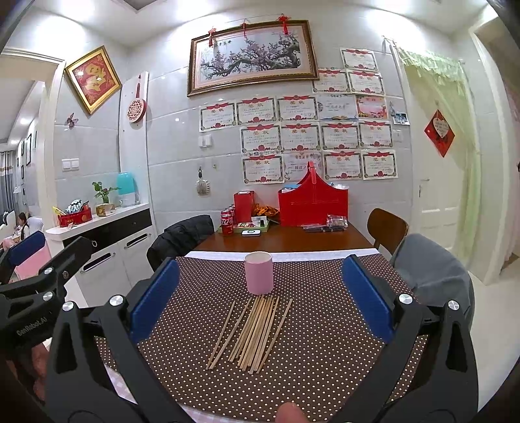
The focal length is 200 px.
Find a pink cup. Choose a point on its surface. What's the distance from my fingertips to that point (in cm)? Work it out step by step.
Where the fingertips would meet: at (262, 255), depth ≈ 12.9 cm
Pink cup: at (258, 272), depth ≈ 52.9 cm
Forward = object depth - fingertip depth = 52.9 - 12.9 = 40.0 cm
Right of the fingertips ≈ -0.7 cm
Down from the fingertips ≈ 16.2 cm
Total distance = √(forward² + right² + down²) = √(40.0² + (-0.7)² + 16.2²) = 43.2 cm
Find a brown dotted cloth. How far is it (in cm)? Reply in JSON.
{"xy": [325, 342], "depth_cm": 33.1}
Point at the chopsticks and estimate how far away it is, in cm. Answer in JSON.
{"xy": [253, 332], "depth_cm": 38.8}
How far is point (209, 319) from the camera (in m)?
0.44
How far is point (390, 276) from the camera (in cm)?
51.2
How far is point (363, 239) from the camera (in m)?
0.85
